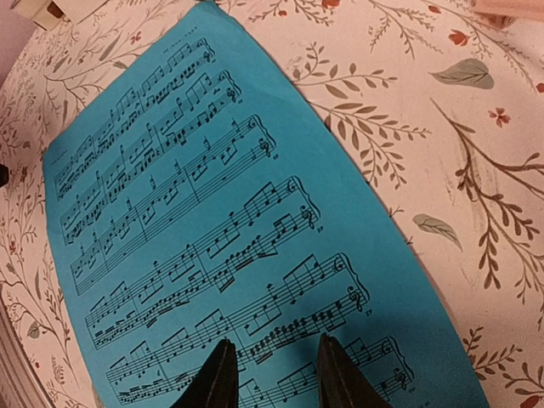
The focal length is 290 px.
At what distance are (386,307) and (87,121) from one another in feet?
0.784

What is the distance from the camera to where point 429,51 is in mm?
120

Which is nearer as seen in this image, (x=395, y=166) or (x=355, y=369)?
(x=355, y=369)

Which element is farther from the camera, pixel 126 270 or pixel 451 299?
pixel 126 270

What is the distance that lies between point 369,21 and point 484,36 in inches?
2.61

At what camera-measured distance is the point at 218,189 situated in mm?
141

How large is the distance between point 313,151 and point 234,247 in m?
0.057

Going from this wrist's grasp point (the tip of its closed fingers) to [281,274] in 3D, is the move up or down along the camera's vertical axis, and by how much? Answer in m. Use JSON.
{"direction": "up", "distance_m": 0.021}

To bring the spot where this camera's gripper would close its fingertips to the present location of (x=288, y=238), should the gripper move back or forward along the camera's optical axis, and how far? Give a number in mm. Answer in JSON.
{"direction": "forward", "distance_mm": 31}

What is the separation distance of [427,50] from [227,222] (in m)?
0.134

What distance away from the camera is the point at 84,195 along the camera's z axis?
0.177 m

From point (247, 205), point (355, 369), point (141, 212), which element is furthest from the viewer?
point (141, 212)

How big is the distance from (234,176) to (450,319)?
11.7 centimetres

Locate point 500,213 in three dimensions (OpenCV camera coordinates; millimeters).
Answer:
(96, 5, 97)

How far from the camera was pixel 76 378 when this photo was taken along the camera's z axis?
5.99 inches

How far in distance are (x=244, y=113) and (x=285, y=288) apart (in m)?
0.089

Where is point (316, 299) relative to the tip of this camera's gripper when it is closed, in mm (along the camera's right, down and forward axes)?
(17, -12, 22)

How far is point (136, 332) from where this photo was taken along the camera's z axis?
0.462 feet

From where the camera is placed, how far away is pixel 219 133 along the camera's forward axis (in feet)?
0.485

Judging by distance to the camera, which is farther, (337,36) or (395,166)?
(337,36)

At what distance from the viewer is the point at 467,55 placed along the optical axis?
0.113 metres

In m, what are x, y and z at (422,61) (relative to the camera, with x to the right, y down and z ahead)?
(0.074, -0.070, 0.120)

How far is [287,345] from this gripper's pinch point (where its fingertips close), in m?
0.024

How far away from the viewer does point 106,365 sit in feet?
0.473

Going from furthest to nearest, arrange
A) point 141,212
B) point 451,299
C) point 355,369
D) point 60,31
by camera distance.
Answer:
point 60,31 > point 141,212 > point 451,299 > point 355,369

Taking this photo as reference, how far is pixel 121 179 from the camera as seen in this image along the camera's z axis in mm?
166

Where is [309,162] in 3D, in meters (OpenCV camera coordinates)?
(0.016, -0.018, 0.128)
